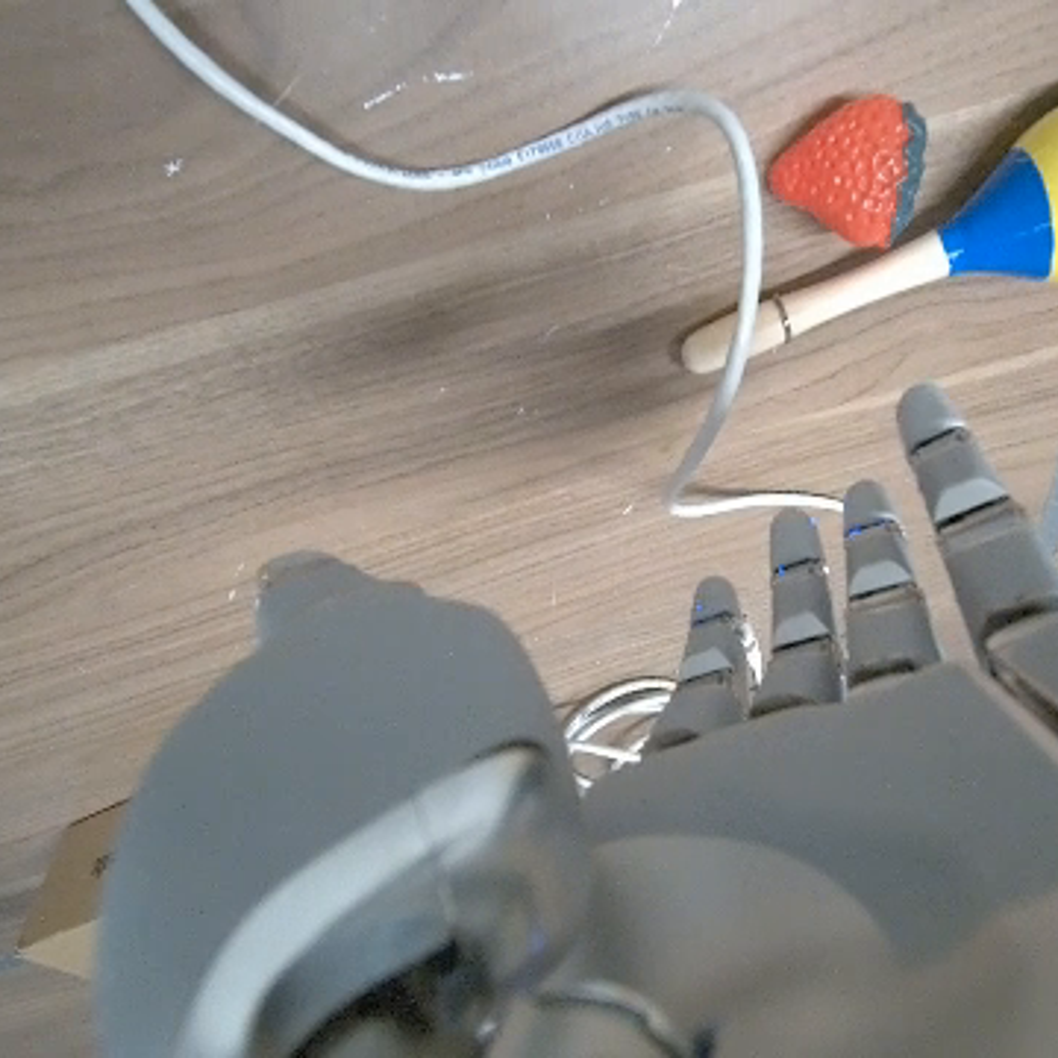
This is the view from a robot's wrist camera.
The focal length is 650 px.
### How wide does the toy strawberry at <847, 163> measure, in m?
roughly 0.043 metres

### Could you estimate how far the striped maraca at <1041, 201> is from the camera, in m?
Roughly 0.222 metres.

